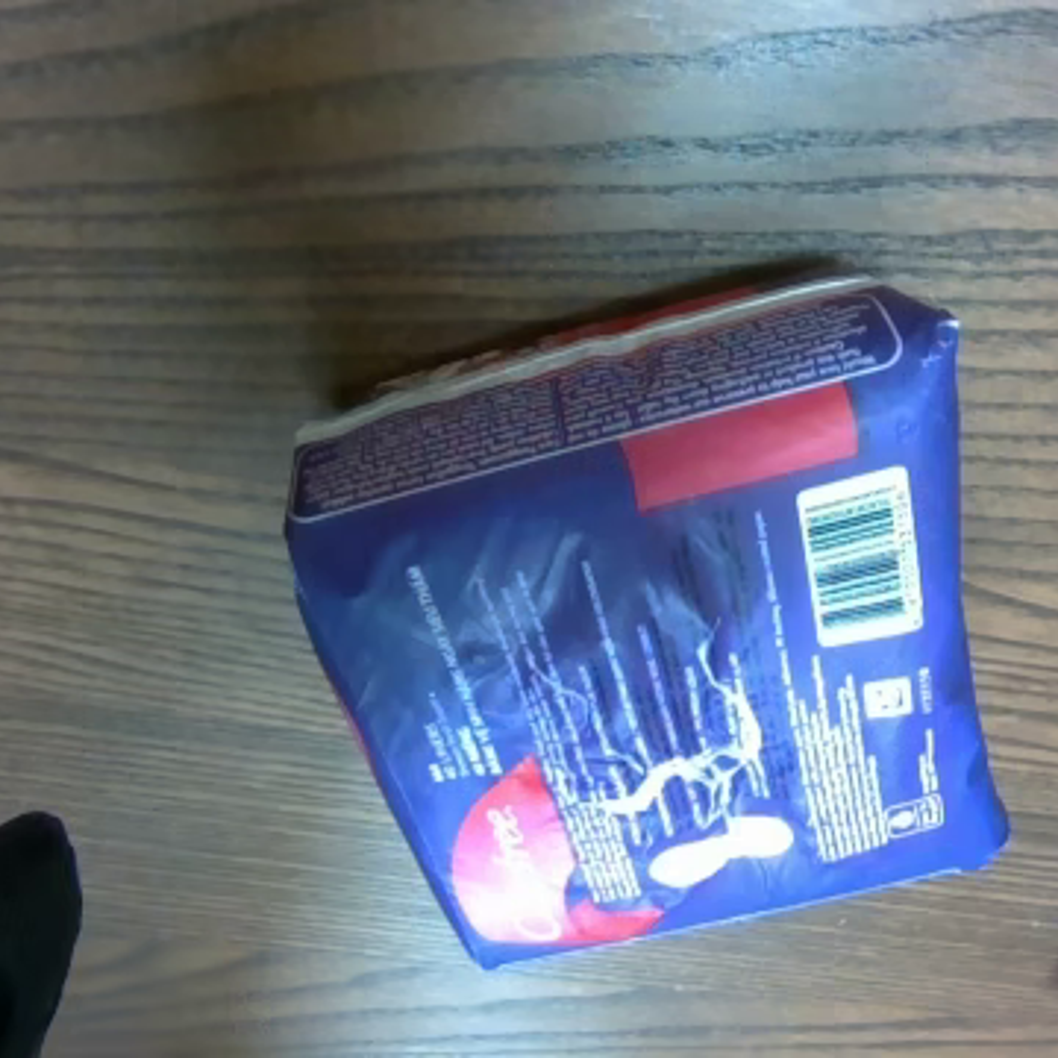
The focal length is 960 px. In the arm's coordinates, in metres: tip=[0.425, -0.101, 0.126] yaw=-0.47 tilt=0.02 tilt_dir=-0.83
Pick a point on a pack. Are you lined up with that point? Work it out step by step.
Pack: pixel (621, 527)
Spot straight below the gripper: (541, 535)
Gap right in the picture: about 0.013 m
Gap up in the picture: about 0.002 m
Picture right, in the arm's axes = (cos(yaw), sin(yaw)) = (cos(-0.47), sin(-0.47)) = (0.892, -0.453)
Picture up, in the arm's axes = (-sin(yaw), cos(yaw)) = (0.453, 0.892)
Move = gap right * picture right + gap up * picture up = 0.013 * (0.892, -0.453) + 0.002 * (0.453, 0.892) = (0.013, -0.004) m
New position = tip + move = (0.425, -0.101) + (0.013, -0.004) = (0.438, -0.105) m
Length of the move = sqrt(0.013^2 + (-0.004)^2) = 0.014 m
Lined up (within 0.02 m)? 0.014 < 0.02, so yes
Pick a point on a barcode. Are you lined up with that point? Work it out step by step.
Barcode: pixel (856, 512)
Spot straight below the gripper: (541, 535)
Gap right in the picture: about 0.053 m
Gap up in the picture: about 0.004 m
Picture right, in the arm's axes = (cos(yaw), sin(yaw)) = (cos(-0.47), sin(-0.47)) = (0.892, -0.453)
Picture up, in the arm's axes = (-sin(yaw), cos(yaw)) = (0.453, 0.892)
Move = gap right * picture right + gap up * picture up = 0.053 * (0.892, -0.453) + 0.004 * (0.453, 0.892) = (0.049, -0.020) m
New position = tip + move = (0.425, -0.101) + (0.049, -0.020) = (0.474, -0.121) m
Length of the move = sqrt(0.049^2 + (-0.020)^2) = 0.053 m
Lined up (within 0.02 m)? 0.053 >= 0.02, so no
